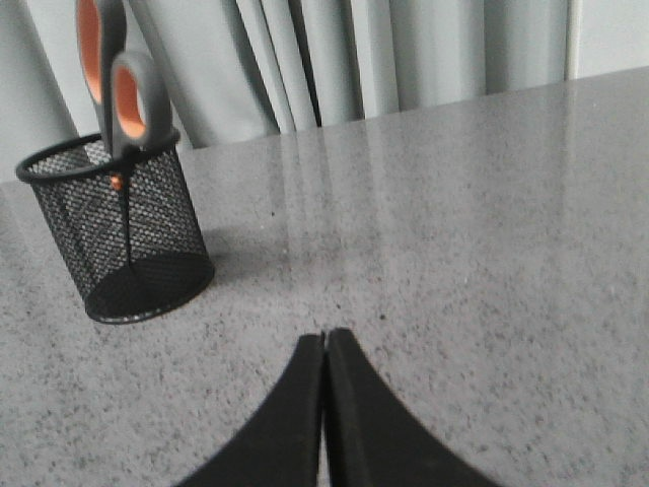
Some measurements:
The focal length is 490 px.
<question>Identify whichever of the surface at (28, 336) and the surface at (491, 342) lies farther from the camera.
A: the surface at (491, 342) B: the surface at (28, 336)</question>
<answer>B</answer>
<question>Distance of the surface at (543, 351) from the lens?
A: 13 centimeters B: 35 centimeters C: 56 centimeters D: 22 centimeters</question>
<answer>D</answer>
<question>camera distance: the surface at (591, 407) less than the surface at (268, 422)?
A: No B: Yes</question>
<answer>A</answer>
